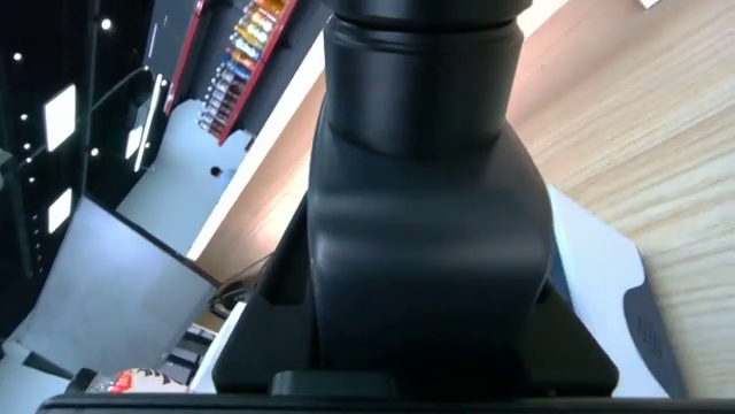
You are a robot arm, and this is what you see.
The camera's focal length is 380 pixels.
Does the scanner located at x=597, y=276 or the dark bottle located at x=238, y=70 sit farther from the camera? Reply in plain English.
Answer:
Seen from the camera, of the scanner located at x=597, y=276 and the dark bottle located at x=238, y=70 the further one is the dark bottle.
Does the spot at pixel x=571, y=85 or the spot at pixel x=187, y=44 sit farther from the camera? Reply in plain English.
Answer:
Seen from the camera, of the spot at pixel x=571, y=85 and the spot at pixel x=187, y=44 the further one is the spot at pixel x=187, y=44.
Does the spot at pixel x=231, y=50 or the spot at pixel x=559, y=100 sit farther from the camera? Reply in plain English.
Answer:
Seen from the camera, of the spot at pixel x=231, y=50 and the spot at pixel x=559, y=100 the further one is the spot at pixel x=231, y=50.
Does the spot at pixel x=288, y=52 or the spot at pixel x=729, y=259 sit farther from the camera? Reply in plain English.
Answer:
Seen from the camera, of the spot at pixel x=288, y=52 and the spot at pixel x=729, y=259 the further one is the spot at pixel x=288, y=52.
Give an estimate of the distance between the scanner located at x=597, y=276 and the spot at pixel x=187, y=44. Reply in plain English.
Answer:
The segment joining the scanner located at x=597, y=276 and the spot at pixel x=187, y=44 has a length of 2282 mm.
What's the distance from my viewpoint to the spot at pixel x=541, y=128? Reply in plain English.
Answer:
From the lens, the spot at pixel x=541, y=128 is about 282 mm away.
